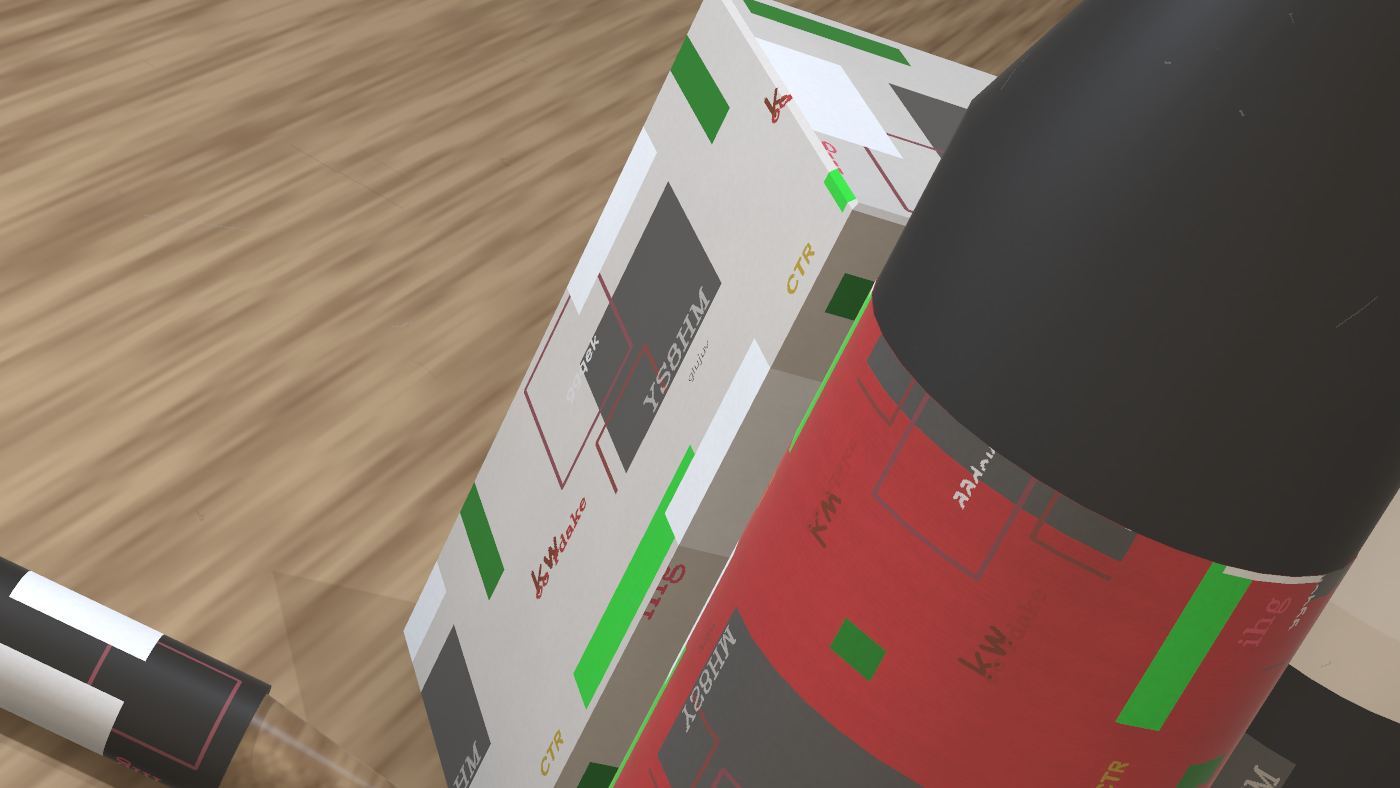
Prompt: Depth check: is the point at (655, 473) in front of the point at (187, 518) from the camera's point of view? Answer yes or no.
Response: yes

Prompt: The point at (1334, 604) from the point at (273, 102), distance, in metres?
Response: approx 0.280 m

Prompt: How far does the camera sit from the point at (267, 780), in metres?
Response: It's roughly 0.372 m from the lens.

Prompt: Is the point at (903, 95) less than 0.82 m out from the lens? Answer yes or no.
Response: yes

